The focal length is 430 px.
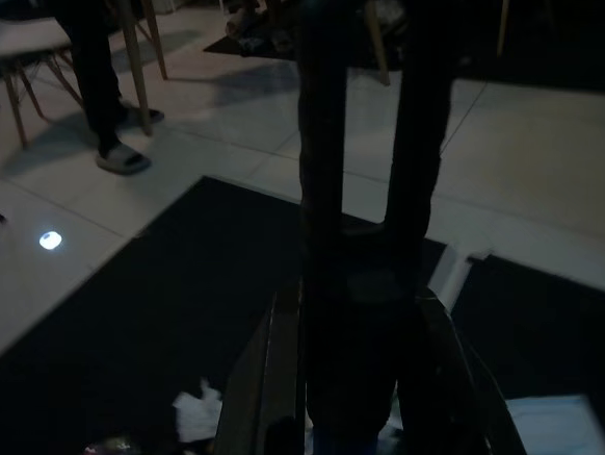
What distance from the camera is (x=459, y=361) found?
0.076 m

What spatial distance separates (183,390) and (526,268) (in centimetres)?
79.2

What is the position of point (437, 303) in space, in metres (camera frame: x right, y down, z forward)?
(0.032, 0.018, 0.098)

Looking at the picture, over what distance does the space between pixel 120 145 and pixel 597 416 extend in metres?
1.561

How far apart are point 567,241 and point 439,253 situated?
12.20 inches

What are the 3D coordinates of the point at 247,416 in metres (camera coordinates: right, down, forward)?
(-0.009, 0.030, 0.066)

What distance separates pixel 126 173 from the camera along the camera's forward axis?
148.4 cm

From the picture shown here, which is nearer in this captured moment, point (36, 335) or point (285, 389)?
point (285, 389)

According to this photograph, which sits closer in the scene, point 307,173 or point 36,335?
point 307,173

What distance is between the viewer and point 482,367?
0.080m

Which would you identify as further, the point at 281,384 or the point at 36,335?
the point at 36,335

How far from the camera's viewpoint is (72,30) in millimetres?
1336

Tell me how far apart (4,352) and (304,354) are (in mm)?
1190

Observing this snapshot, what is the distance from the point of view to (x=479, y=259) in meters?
0.971

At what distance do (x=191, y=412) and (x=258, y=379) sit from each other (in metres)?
0.841

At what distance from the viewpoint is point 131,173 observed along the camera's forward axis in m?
1.488

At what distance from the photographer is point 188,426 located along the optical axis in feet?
2.620

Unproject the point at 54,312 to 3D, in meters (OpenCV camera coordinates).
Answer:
(-0.620, 0.213, 1.061)

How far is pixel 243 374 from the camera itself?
7.4 cm

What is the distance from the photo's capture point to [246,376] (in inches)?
2.84
